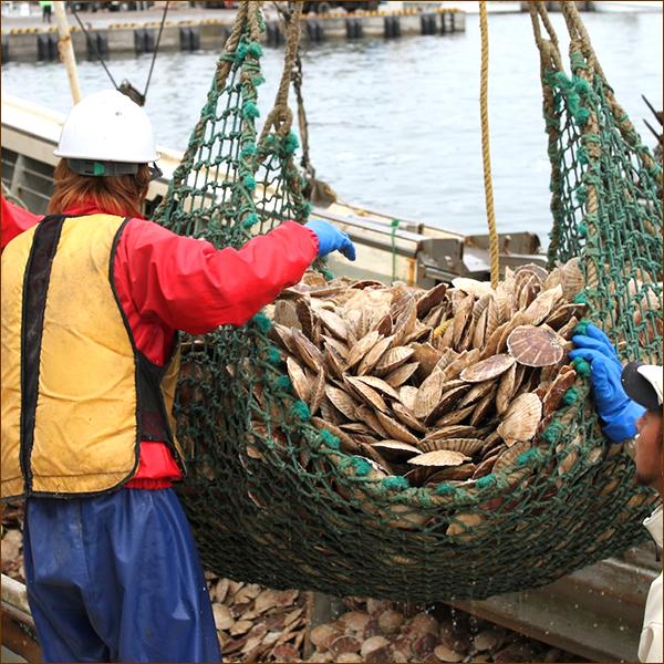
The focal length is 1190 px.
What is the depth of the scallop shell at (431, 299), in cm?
347.9
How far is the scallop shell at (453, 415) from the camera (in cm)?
303.3
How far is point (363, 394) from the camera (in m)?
3.016
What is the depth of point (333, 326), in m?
3.221
